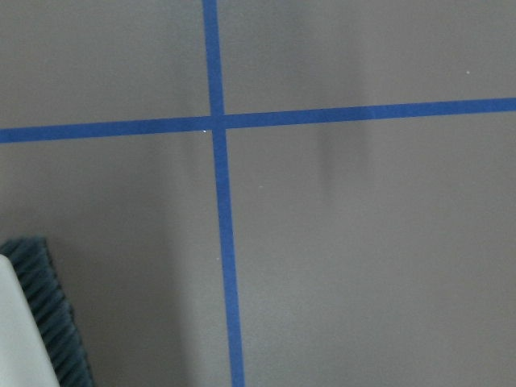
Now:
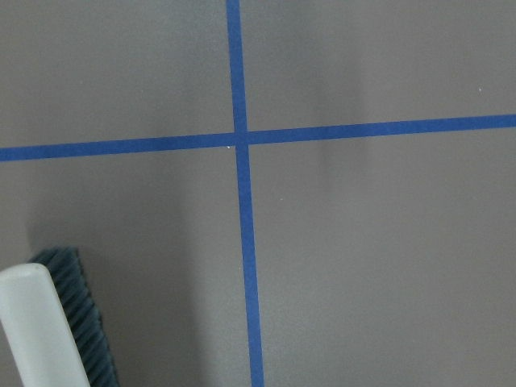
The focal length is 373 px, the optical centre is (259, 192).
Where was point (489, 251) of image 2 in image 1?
[477, 239]
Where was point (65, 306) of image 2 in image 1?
[31, 299]
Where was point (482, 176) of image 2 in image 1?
[470, 162]
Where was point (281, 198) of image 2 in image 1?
[261, 185]
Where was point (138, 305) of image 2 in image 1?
[111, 297]
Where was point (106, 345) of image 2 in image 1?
[78, 339]
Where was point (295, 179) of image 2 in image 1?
[275, 165]
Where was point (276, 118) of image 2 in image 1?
[255, 101]
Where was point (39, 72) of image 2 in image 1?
[0, 51]
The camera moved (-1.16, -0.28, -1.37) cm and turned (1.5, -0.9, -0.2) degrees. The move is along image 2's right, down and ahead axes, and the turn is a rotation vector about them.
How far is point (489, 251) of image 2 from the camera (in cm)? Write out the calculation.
Same point in image 1: (477, 239)
Lens distortion: small
Corrected for the turn = (477, 239) rotated by (-1.5, 0.9, 0.2) degrees = (486, 250)
Shift in x = 486 − 489 = -3 px, too small to triangulate
Depth by eye ≈ 29.4 cm
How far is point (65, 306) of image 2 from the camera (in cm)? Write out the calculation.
Same point in image 1: (31, 299)
Lens distortion: small
Corrected for the turn = (31, 299) rotated by (-1.5, 0.9, 0.2) degrees = (37, 308)
Shift in x = 37 − 65 = -28 px
Pixels from centre = 37 − 259 = -222 px
Depth = (focal length × move right − pixels from centre × move ahead) ÷ shift = (373 × (-1.16) − (-222) × (-1.37)) ÷ (-28) = (-432.68 − 304.14) ÷ (-28) = -736.82 ÷ (-28) = 26.3 cm
